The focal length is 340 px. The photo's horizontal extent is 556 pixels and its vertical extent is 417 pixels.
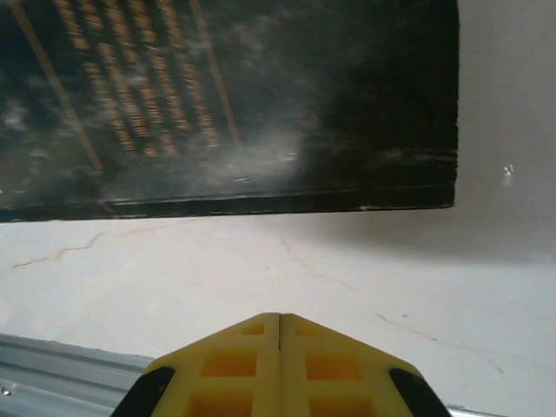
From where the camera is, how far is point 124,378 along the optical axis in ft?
0.745

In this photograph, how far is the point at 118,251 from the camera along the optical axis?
0.511ft

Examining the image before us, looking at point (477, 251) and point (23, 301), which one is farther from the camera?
point (23, 301)

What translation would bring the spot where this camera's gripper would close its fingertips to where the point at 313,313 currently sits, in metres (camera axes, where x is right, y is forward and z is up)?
(0.013, 0.038, -0.007)

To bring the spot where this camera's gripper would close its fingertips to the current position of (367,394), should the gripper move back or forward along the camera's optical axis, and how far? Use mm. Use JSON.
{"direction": "back", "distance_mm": 36}

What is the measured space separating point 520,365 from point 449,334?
0.077 feet

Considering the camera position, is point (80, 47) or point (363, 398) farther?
point (80, 47)

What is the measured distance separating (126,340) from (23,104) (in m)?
0.139

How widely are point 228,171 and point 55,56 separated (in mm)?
61

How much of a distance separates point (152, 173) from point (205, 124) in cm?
2.8

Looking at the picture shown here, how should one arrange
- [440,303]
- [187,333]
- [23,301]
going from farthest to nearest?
1. [23,301]
2. [187,333]
3. [440,303]

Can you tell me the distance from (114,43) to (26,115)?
1.92 inches

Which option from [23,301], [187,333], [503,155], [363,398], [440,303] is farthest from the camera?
[23,301]

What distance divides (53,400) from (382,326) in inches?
12.54

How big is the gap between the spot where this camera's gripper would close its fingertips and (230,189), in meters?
0.043

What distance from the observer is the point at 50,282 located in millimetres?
194

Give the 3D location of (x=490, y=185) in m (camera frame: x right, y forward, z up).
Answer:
(0.055, 0.087, 0.006)

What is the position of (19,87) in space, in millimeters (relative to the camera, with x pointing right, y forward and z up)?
(-82, 108, 39)

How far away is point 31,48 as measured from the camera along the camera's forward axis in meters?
0.099

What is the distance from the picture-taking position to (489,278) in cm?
10.0

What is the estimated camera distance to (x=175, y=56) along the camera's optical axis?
0.086 metres

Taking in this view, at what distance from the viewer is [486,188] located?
0.288 ft

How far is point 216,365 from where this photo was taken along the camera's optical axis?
0.072 meters

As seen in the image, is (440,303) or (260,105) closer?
(260,105)

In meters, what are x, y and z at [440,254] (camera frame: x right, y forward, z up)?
(0.049, 0.101, -0.014)

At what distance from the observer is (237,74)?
8.4 centimetres

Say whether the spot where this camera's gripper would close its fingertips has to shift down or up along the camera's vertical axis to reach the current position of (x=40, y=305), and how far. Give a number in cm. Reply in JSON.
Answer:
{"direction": "down", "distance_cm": 2.8}
